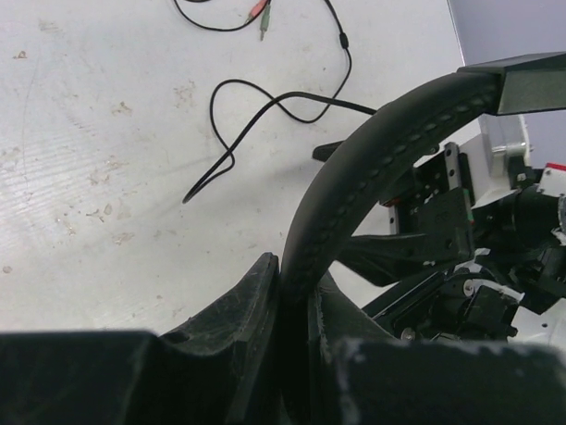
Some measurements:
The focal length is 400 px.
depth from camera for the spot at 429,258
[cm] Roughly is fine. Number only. 30
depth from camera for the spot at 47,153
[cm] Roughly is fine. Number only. 39
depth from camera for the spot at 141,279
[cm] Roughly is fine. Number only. 43
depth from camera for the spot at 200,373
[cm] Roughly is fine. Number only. 5
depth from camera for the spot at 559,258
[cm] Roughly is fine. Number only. 35
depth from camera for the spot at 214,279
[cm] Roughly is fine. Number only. 47
